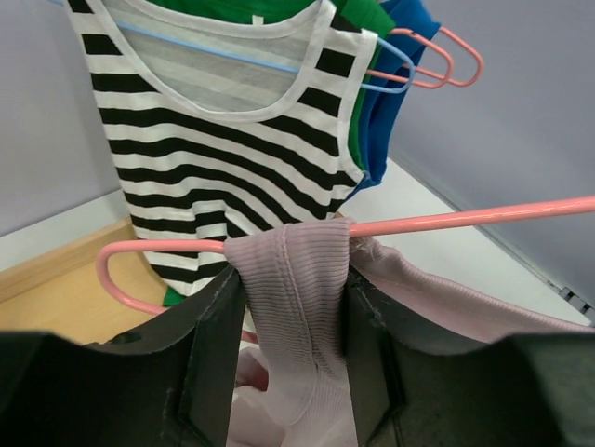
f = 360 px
i need the depth for the spot at pixel (193, 256)
Tell me briefly.
Answer: Roughly 52 cm from the viewpoint.
i need the depth for the spot at pixel (346, 384)
Tell me briefly.
Answer: Roughly 15 cm from the viewpoint.
i need the depth for the spot at pixel (456, 89)
Tell me briefly.
Answer: Roughly 70 cm from the viewpoint.
